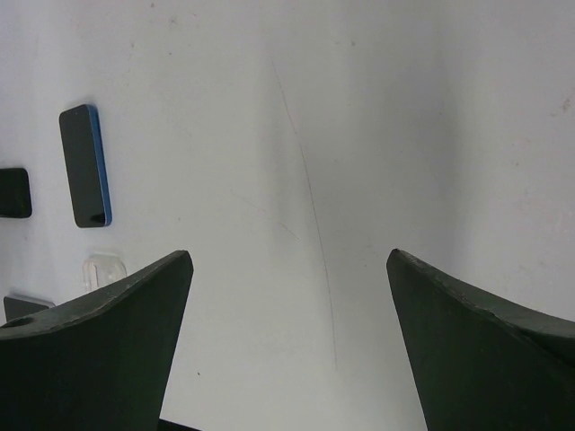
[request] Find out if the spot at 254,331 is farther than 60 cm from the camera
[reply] no
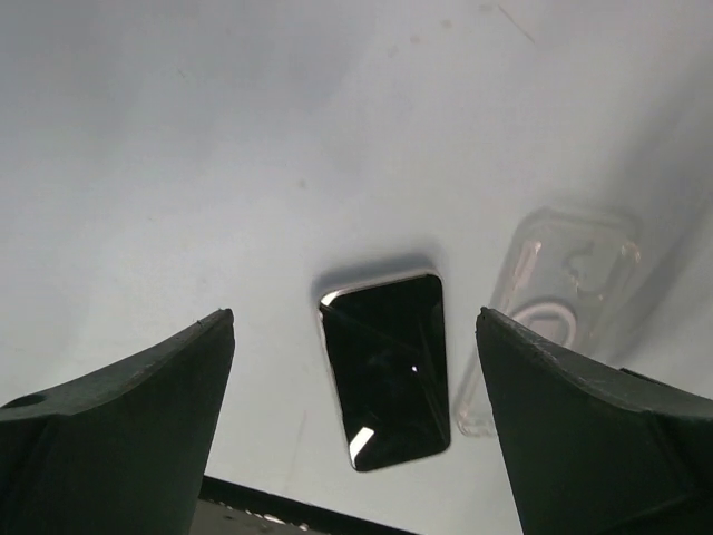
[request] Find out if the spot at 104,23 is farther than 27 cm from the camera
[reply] no
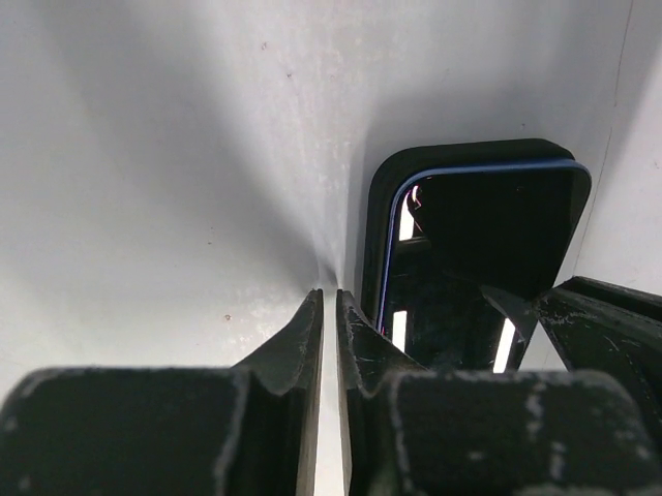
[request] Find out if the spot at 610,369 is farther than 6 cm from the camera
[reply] yes
